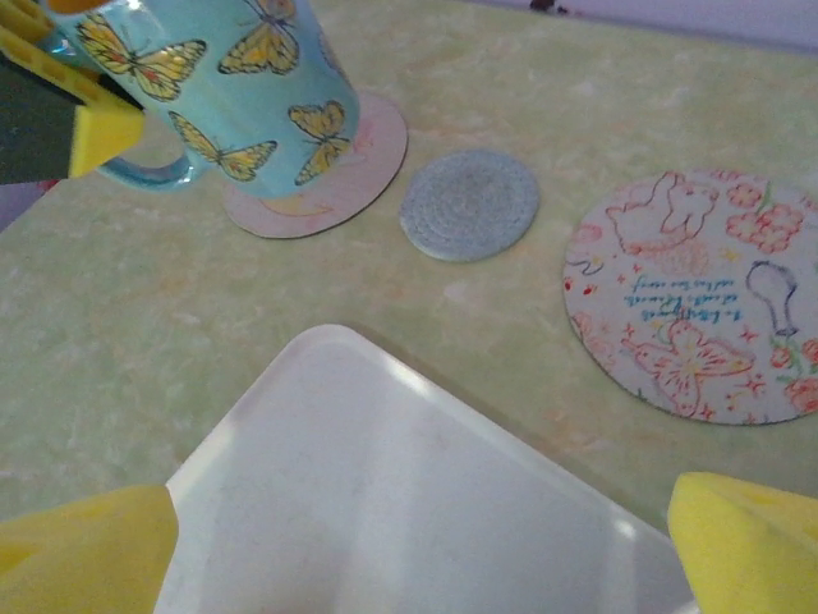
[request] Across, is the blue-grey coaster at (469, 205) bigger than 5cm? Return a boolean.
[reply] True
[request] Need to know the nearer one: the drawn pink coaster at (692, 269) or the blue-grey coaster at (469, 205). Tell me briefly.
[reply] The closer one is the drawn pink coaster.
[request] Between the blue-grey coaster at (469, 205) and the drawn pink coaster at (692, 269), what's the distance? No need to be exact. Tell me briefly.
[reply] Straight line: 16cm.
[request] From where this photo was taken, how far away is the cup? No need to be exact. Tell me briefly.
[reply] Estimated at 20cm.
